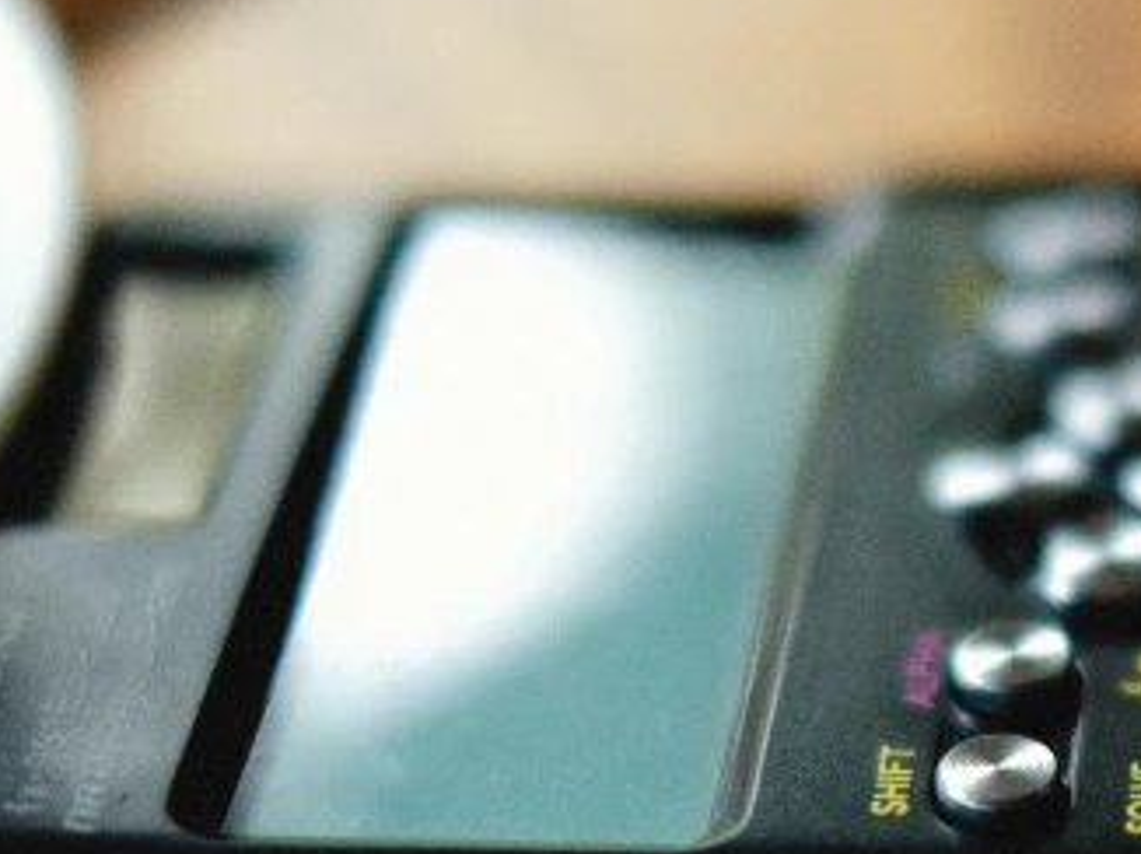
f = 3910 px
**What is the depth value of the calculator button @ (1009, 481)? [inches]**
7.9 inches

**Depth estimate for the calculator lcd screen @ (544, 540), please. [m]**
0.199 metres

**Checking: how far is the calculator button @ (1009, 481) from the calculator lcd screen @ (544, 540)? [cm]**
2.4 centimetres

